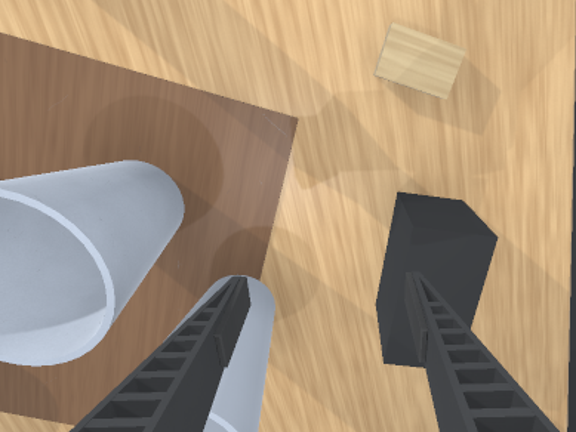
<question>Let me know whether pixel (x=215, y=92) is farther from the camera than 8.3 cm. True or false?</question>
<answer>True.</answer>
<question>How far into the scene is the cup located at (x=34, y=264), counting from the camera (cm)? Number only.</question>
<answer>20.0</answer>
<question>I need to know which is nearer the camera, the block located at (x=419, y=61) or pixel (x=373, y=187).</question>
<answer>block located at (x=419, y=61)</answer>
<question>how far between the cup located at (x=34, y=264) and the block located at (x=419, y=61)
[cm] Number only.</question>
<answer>21.2</answer>
